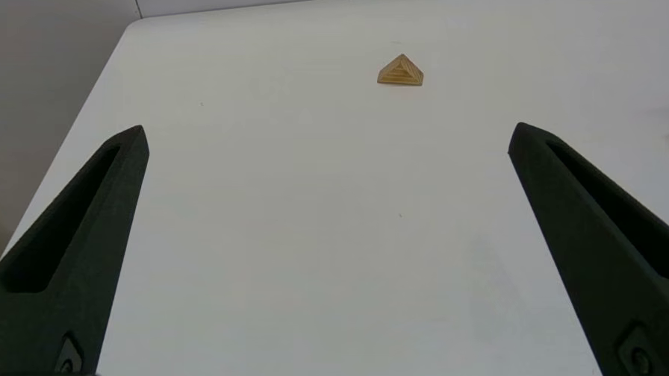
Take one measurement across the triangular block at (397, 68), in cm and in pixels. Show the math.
Actual size ≈ 4.0 cm
Edge pixels: (383, 68), (420, 70)
Size in pixels = sqrt((420 - 383)^2 + (70 - 68)^2) = 37 px
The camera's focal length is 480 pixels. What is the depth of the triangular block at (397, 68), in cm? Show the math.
Distance = focal length * actual size / size in pixels = 480 * 4.0 / 37 = 51.9 cm
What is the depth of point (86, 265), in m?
0.081
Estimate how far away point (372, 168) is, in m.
0.425
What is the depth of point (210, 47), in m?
0.629
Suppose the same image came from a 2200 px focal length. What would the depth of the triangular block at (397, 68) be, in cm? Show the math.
Distance = focal length * actual size / size in pixels = 2200 * 4.0 / 37 = 237.8 cm
